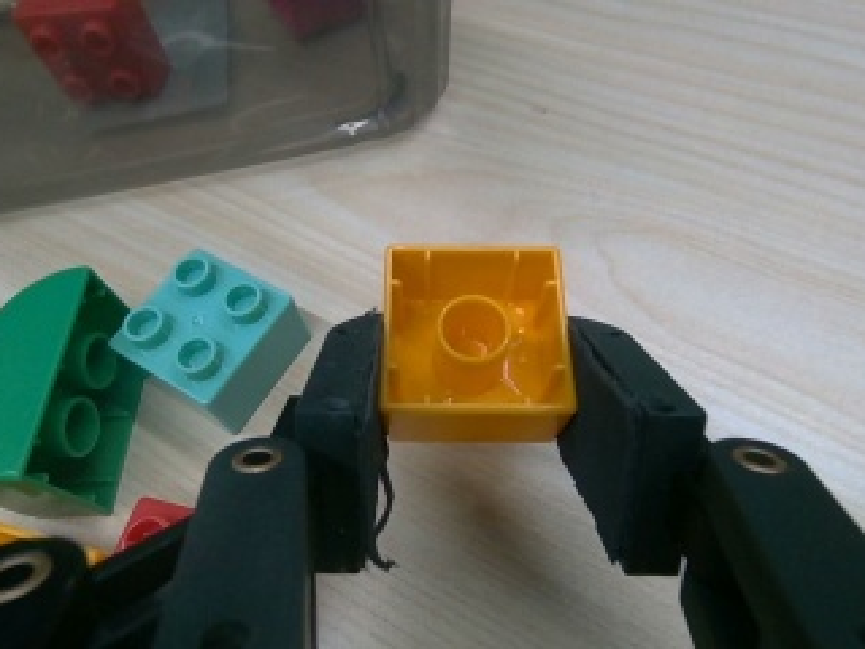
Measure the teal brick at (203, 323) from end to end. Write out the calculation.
Physical size ≈ 3.5 cm
Endpoints: (158, 292), (280, 377)
Apparent size = √((280 − 158)² + (377 − 292)²) = 149 px
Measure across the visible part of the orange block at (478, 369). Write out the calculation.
Physical size ≈ 3.3 cm
Endpoints: (478, 247), (478, 439)
Apparent size = 439 − 247 = 192 px
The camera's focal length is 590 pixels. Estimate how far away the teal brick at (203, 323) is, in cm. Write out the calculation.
Depth = focal length × physical size / apparent size = 590 × 3.5 / 149 = 13.9 cm
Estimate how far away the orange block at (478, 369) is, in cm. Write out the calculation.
Depth = focal length × physical size / apparent size = 590 × 3.3 / 192 = 10.1 cm
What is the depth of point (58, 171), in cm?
17.8
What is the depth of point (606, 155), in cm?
17.8
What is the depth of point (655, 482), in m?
0.072
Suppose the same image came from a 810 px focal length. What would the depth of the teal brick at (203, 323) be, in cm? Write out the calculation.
Depth = focal length × physical size / apparent size = 810 × 3.5 / 149 = 19.0 cm
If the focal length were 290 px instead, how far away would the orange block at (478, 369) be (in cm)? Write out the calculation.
Depth = focal length × physical size / apparent size = 290 × 3.3 / 192 = 5.0 cm
